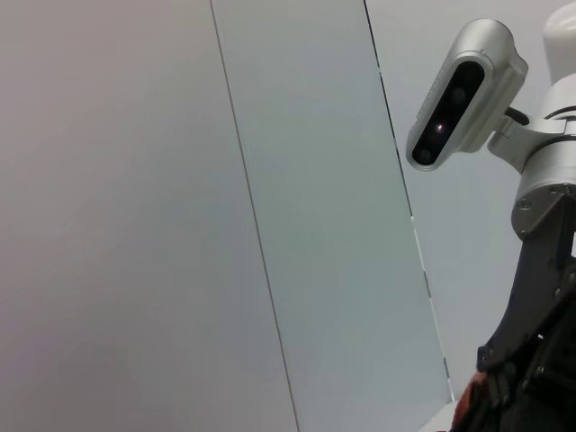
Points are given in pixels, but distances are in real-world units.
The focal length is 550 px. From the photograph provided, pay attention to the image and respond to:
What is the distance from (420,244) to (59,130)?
616mm

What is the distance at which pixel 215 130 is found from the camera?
0.577 metres

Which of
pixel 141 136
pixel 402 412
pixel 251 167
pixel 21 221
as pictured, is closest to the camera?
pixel 21 221

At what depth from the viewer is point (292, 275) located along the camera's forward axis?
2.080 ft

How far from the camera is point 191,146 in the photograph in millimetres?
547

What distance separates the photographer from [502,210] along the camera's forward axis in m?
0.812

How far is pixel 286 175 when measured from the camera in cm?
65.8

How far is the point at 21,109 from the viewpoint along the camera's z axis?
0.421m

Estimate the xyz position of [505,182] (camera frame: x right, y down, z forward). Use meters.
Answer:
(0.325, -0.053, 0.804)

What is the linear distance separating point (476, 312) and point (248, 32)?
53.6 cm

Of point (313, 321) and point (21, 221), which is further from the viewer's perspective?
point (313, 321)

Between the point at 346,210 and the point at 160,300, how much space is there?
333mm

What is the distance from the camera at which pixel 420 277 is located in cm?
87.7

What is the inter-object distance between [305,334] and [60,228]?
312 mm

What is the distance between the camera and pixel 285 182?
654 mm

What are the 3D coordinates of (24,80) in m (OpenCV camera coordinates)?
(-0.198, -0.107, 0.427)

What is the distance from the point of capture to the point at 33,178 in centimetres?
41.9

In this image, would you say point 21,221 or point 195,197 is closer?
point 21,221

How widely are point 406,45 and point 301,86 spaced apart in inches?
9.44

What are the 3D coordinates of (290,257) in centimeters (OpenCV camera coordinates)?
(1.0, 4.6, 63.5)

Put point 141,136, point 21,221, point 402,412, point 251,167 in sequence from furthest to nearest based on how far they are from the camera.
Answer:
point 402,412 > point 251,167 > point 141,136 > point 21,221

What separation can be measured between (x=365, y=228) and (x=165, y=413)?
405 millimetres
